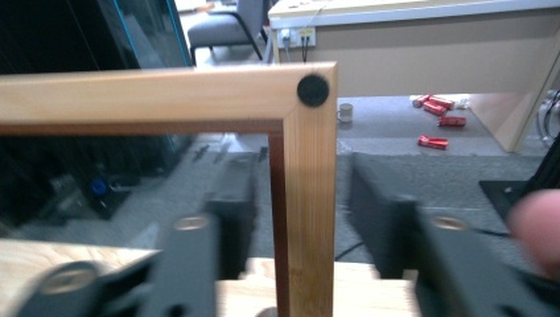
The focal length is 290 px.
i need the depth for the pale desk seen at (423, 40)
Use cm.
125.0 cm
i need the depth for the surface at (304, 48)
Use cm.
133.4 cm
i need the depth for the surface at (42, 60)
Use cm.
113.3 cm
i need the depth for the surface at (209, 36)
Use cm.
303.3 cm
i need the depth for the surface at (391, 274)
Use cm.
7.7 cm
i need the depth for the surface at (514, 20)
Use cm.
115.8 cm
